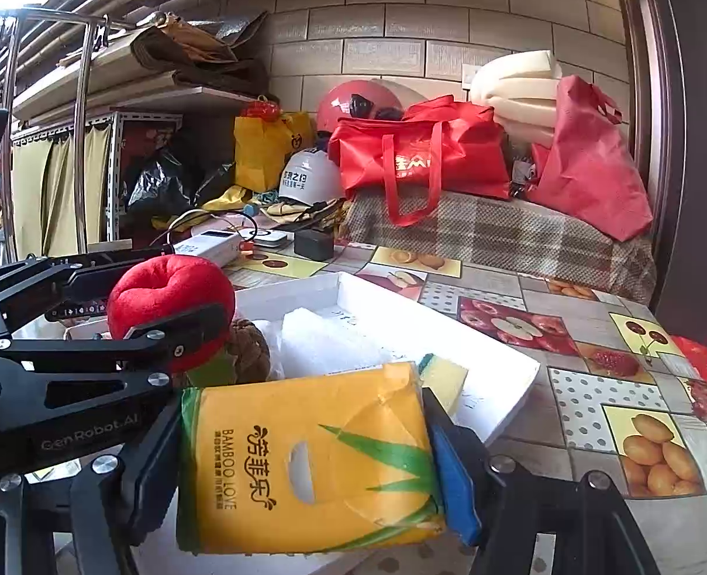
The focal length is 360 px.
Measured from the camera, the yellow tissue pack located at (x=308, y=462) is 84 millimeters away.
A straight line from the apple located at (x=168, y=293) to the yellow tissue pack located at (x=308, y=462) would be 114 millimeters long.
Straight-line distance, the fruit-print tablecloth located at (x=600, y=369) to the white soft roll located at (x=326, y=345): 318 millimeters.
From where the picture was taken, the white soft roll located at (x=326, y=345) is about 250 millimeters away.
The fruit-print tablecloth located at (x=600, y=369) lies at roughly 331 millimeters from the camera.
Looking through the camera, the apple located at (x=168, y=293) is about 156 millimeters away.
